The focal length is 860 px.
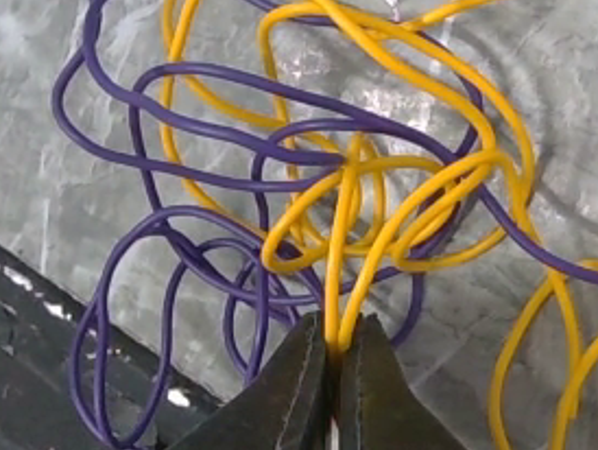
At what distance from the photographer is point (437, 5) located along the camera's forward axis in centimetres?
14.5

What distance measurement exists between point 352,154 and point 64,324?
9.0 cm

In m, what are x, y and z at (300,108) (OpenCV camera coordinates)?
(0.000, -0.022, 0.162)

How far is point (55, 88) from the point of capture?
193 mm

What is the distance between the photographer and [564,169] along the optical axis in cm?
13.8

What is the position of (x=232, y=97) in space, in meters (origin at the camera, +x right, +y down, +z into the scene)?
(-0.013, -0.025, 0.170)

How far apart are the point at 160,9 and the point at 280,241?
5.5cm

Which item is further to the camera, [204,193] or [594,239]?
[204,193]

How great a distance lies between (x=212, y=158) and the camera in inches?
6.91

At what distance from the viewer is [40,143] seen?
200 mm

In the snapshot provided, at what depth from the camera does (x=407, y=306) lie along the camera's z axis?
0.156 m

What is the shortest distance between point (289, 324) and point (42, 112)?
77 mm

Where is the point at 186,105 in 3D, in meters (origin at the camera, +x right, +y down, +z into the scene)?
(-0.022, -0.024, 0.177)

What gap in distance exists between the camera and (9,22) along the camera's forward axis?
19.9 cm

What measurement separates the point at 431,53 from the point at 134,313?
9.0 cm

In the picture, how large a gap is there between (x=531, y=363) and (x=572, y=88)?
4.7 centimetres

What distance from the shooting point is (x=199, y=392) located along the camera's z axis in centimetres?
18.6

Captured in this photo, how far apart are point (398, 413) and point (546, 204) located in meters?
0.058

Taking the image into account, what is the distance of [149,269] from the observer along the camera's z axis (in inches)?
7.40

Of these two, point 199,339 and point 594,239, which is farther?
point 199,339
